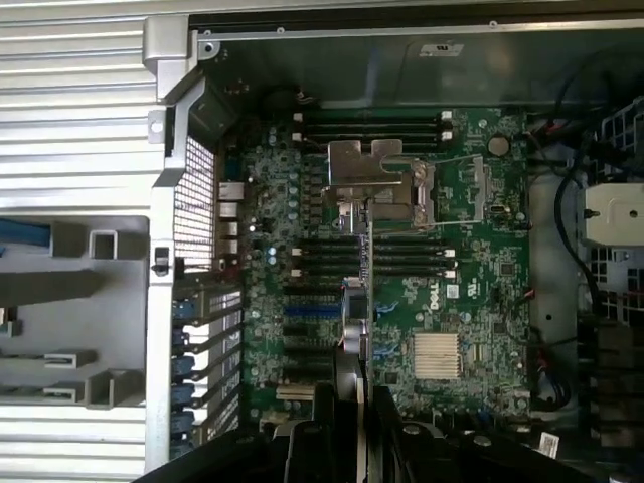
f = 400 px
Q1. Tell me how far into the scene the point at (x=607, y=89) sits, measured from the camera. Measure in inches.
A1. approximately 13.8 in

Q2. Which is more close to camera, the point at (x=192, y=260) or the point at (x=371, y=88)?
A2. the point at (x=192, y=260)

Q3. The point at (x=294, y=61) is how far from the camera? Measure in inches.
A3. approximately 12.1 in

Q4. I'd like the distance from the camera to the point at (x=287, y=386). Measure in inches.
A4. approximately 15.5 in

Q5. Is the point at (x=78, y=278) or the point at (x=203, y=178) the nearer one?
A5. the point at (x=203, y=178)

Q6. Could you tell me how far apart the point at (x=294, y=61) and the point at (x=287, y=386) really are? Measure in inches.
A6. approximately 11.7 in

